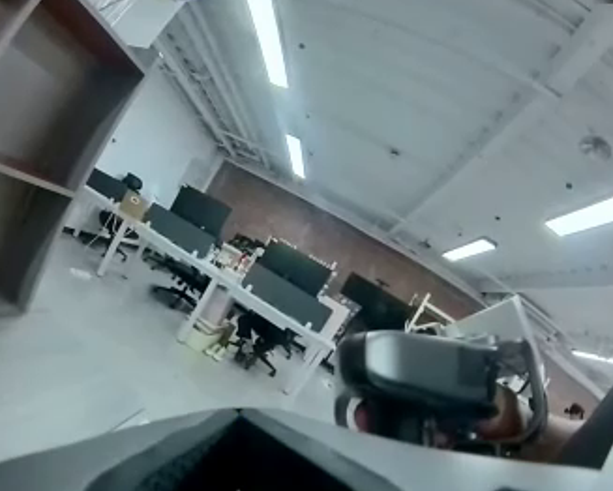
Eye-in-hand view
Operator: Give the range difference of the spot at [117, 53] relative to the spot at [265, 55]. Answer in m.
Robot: about -1.55 m
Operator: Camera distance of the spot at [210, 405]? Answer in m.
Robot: about 1.74 m
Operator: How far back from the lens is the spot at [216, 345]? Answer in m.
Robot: about 2.62 m
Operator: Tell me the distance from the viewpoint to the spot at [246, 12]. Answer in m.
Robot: about 2.05 m
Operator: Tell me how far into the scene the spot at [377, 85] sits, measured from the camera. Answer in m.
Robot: about 2.35 m
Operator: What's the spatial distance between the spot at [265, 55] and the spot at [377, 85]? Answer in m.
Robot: about 1.01 m
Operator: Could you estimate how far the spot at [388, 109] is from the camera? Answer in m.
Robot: about 2.56 m
